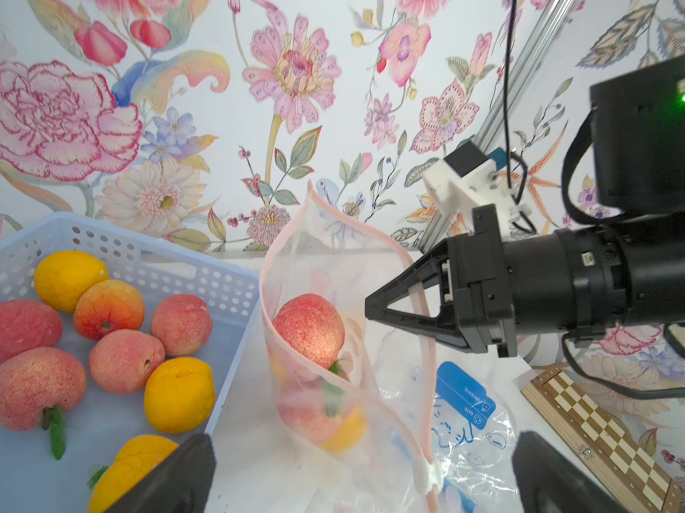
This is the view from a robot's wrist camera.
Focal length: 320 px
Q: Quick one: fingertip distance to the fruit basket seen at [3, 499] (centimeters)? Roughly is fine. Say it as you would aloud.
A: thirty-three centimetres
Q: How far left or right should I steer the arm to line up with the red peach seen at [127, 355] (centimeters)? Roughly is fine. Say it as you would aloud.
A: left by twenty-three centimetres
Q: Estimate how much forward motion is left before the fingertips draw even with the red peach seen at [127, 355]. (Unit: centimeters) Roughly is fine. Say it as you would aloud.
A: seventeen centimetres
